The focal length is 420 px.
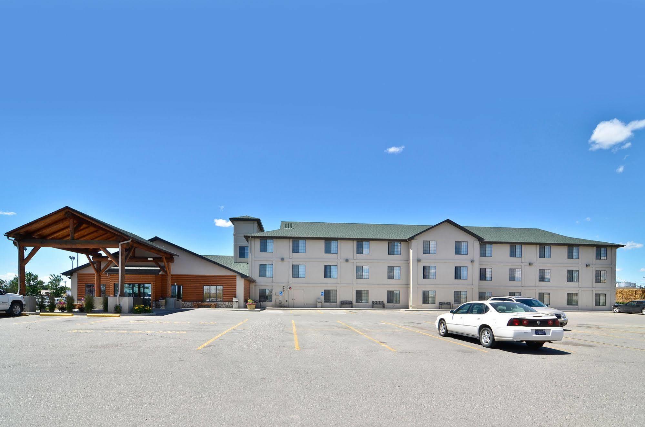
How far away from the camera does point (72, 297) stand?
85.5ft

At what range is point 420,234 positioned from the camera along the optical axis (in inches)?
1809

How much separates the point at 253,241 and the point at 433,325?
27.2 meters

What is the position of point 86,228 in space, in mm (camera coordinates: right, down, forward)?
(-17393, 1096, 31375)

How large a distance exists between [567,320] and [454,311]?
29.2ft

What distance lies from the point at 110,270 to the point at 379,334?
30.0 metres

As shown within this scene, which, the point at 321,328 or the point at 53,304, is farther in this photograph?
the point at 53,304

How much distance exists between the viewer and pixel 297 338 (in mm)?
15000

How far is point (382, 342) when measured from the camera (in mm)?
14164

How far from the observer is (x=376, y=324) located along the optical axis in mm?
22625

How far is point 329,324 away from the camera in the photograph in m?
22.1

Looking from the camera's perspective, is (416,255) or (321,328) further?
(416,255)

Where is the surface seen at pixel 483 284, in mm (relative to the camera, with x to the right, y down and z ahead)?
(17964, 7956, 47406)

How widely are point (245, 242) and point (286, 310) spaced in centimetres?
1866

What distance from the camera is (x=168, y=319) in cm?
2305

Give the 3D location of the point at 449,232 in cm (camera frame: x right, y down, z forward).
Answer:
(1400, 213, 4669)

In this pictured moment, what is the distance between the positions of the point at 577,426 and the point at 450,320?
32.4 feet

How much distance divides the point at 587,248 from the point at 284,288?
34.8 m

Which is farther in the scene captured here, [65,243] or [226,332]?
[65,243]

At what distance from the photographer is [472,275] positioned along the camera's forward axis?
46406 millimetres

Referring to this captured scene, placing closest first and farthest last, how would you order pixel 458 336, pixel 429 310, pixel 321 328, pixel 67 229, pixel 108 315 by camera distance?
pixel 458 336
pixel 321 328
pixel 108 315
pixel 67 229
pixel 429 310

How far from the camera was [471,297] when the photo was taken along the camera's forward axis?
46.2 meters

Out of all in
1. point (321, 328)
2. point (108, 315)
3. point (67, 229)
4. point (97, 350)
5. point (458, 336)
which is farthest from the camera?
point (67, 229)
